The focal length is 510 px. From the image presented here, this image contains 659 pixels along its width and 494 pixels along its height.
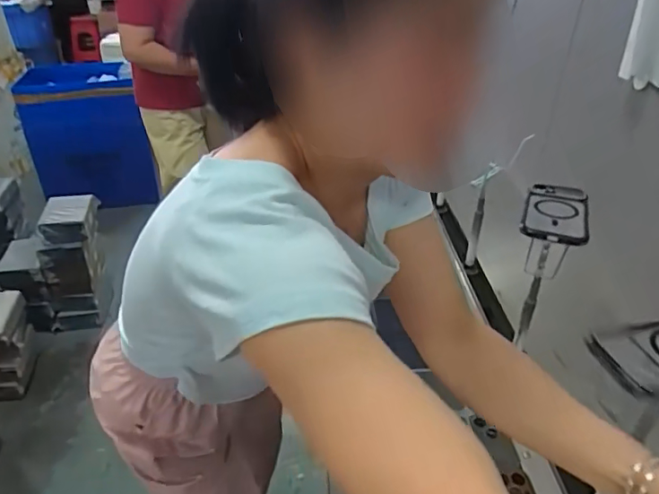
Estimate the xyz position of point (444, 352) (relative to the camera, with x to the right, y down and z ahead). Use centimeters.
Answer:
(12.9, 12.0, 59.0)

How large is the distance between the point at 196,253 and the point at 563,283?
2.572 feet

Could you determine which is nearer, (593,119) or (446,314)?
(446,314)

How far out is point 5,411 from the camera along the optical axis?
174.2 centimetres

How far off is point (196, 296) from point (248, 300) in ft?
0.21

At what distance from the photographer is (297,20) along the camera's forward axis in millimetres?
377

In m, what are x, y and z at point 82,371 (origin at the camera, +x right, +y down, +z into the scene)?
(-0.935, 0.473, 1.894)

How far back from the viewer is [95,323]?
2.11 metres

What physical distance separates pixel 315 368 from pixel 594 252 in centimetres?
79.8

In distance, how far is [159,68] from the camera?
178.6 centimetres

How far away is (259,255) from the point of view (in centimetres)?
35.1

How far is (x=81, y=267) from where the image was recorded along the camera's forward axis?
6.363 ft

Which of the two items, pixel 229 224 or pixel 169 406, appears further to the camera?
pixel 169 406

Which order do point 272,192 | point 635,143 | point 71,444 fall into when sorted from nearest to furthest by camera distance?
point 272,192
point 635,143
point 71,444

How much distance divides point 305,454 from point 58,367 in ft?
3.29

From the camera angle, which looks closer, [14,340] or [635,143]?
[635,143]

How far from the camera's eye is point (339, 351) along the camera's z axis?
317mm

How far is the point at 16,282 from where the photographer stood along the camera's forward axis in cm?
194.5

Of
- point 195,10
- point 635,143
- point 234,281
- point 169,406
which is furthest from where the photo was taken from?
point 635,143

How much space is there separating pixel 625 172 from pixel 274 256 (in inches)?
31.23

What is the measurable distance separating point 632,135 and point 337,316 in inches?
31.04

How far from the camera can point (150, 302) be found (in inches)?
18.91

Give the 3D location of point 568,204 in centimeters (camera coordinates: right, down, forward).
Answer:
(32.0, -5.7, 70.8)
